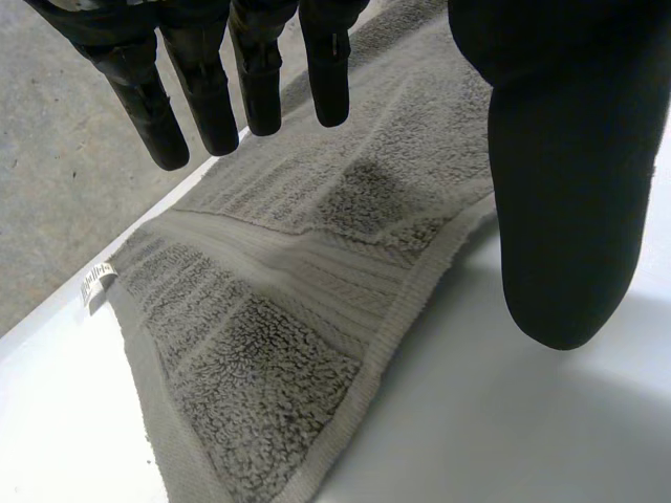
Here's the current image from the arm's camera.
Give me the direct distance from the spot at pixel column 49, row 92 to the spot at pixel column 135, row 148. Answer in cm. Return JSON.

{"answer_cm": 11.9}

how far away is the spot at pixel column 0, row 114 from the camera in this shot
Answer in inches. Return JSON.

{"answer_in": 20.2}

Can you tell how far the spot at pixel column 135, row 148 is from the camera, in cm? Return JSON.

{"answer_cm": 59.9}

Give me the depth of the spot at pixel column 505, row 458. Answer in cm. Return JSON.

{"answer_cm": 12.7}

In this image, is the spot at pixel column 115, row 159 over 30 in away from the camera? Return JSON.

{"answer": false}

